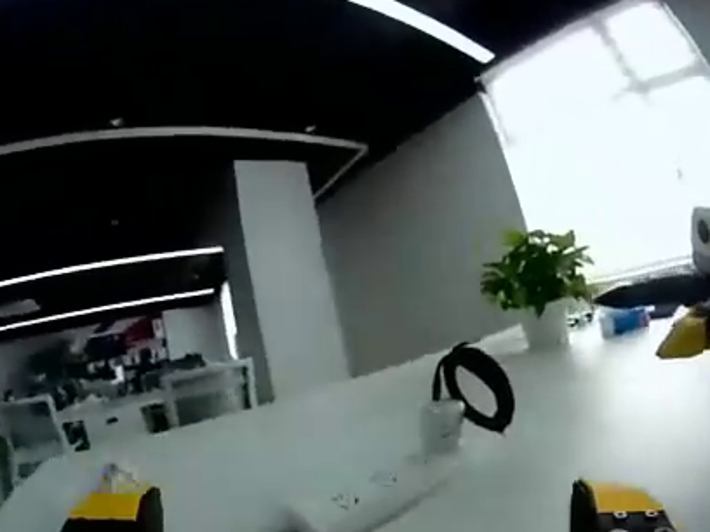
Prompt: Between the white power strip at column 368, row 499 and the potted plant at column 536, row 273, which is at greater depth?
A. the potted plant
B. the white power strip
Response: A

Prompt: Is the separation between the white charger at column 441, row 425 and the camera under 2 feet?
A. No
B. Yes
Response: B

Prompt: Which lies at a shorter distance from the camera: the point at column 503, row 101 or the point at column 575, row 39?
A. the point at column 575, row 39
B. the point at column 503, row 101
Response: A

